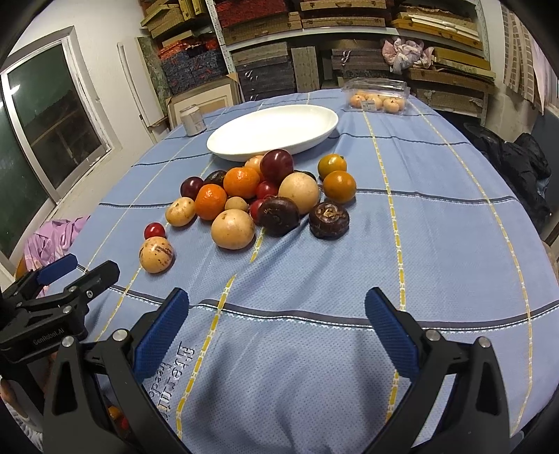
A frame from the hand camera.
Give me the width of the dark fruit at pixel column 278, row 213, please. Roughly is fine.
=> 4 cm
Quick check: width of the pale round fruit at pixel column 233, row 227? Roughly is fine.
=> 5 cm
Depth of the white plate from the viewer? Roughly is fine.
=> 42 cm
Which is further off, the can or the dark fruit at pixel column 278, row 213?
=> the can
